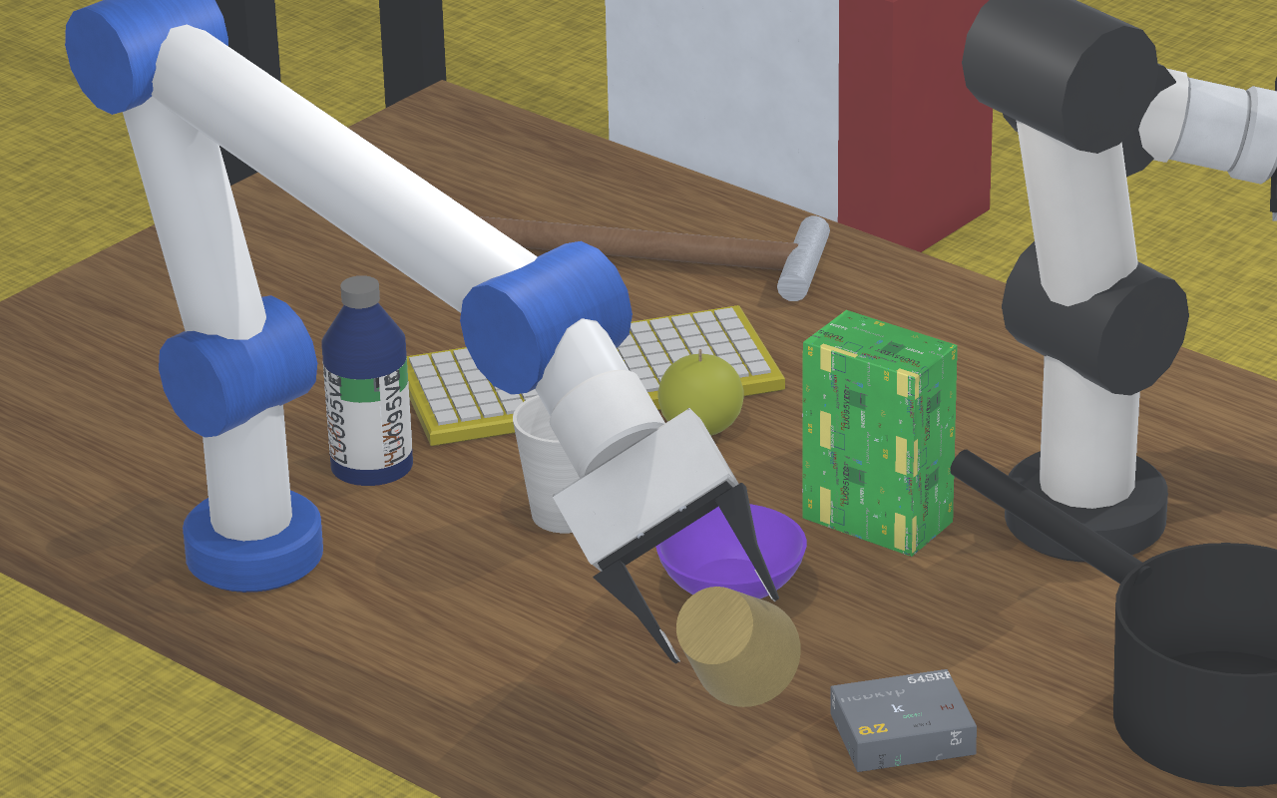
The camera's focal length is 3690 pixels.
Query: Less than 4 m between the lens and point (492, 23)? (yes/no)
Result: No
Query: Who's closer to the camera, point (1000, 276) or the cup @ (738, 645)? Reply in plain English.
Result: Of the cup @ (738, 645) and point (1000, 276), the one nearer the lens is the cup @ (738, 645).
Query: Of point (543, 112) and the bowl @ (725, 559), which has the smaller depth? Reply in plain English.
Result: Of point (543, 112) and the bowl @ (725, 559), the lower depth value goes to the bowl @ (725, 559).
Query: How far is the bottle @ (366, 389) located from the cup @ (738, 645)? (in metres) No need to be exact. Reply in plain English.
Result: The vector from the bottle @ (366, 389) to the cup @ (738, 645) has a length of 0.6 m.
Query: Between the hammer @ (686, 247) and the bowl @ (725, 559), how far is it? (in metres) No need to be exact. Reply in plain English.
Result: The distance separating the bowl @ (725, 559) and the hammer @ (686, 247) is roughly 0.5 m.
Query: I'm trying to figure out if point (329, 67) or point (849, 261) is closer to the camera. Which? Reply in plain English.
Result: When point (329, 67) and point (849, 261) are compared by distance to the camera, the closer is point (849, 261).
